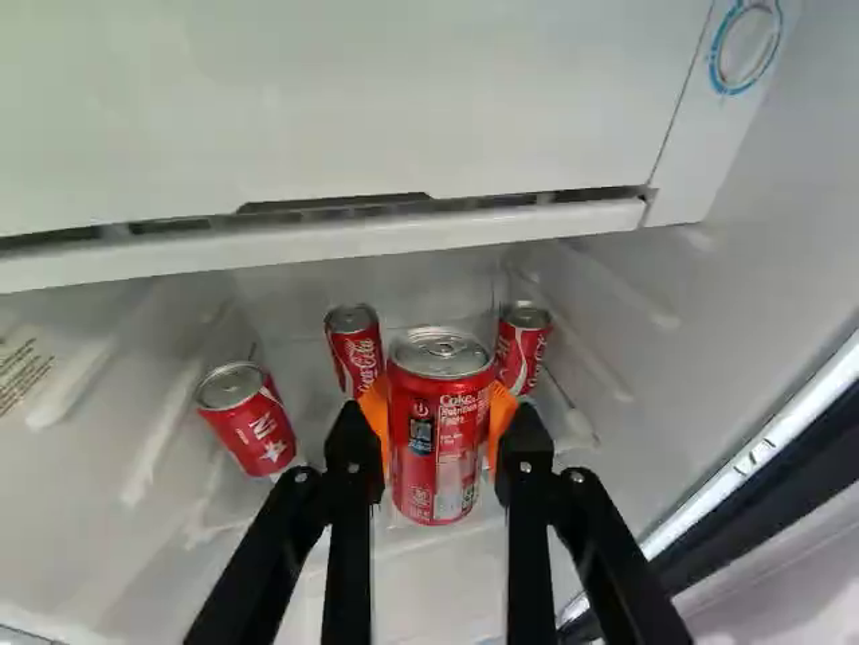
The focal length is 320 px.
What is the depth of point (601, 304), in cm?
30.1
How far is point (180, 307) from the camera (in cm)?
29.9
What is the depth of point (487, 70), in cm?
12.3
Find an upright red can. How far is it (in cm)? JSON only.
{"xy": [442, 450], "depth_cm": 15.9}
